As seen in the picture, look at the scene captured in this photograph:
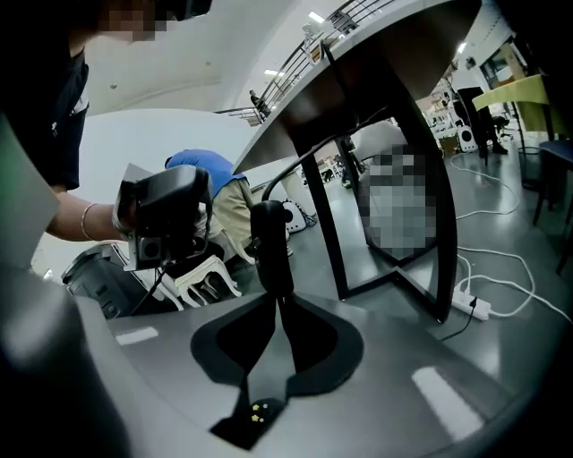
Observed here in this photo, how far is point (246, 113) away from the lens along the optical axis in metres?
3.826

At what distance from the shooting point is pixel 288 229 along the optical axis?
1.749m

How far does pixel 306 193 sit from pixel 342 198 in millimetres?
741

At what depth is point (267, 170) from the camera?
7.221 ft

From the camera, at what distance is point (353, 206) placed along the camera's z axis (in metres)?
1.677

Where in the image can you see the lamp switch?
[270,240]

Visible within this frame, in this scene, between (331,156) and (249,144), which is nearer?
(249,144)

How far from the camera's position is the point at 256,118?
13.301ft

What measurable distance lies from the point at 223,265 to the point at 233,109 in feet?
16.092

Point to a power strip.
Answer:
(480, 310)

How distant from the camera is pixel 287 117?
233 mm

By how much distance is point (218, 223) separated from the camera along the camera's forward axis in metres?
1.368

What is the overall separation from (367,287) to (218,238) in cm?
139.9

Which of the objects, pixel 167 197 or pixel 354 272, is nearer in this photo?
pixel 167 197

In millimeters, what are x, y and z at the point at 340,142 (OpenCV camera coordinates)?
(283, -411, 579)

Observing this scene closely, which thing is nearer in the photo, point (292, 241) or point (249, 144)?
point (249, 144)

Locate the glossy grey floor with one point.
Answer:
(528, 224)

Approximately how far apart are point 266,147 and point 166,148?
199.7 centimetres

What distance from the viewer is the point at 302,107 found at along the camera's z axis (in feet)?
0.692

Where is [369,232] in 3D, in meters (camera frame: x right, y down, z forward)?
(0.556, 0.042, 0.791)
